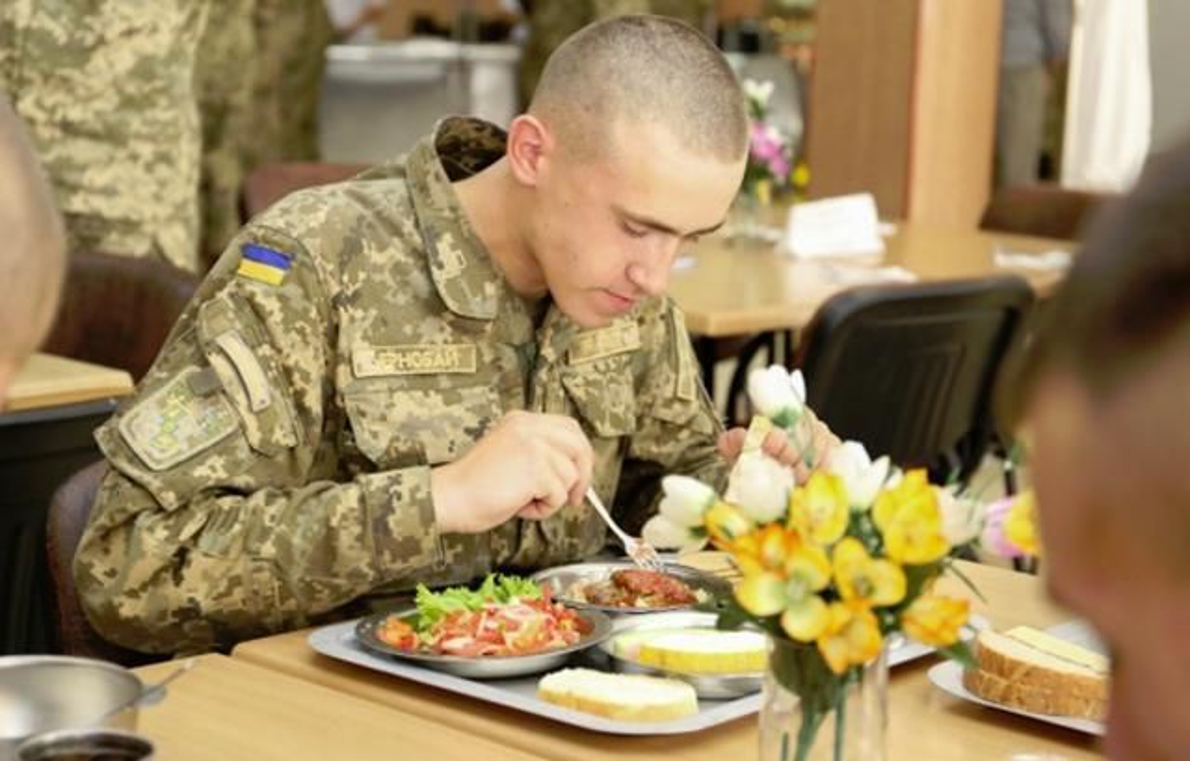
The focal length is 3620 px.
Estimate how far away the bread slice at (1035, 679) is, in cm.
254.8
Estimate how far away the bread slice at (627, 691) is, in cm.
250.8
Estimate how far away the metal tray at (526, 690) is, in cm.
255.0
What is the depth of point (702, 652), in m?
2.57
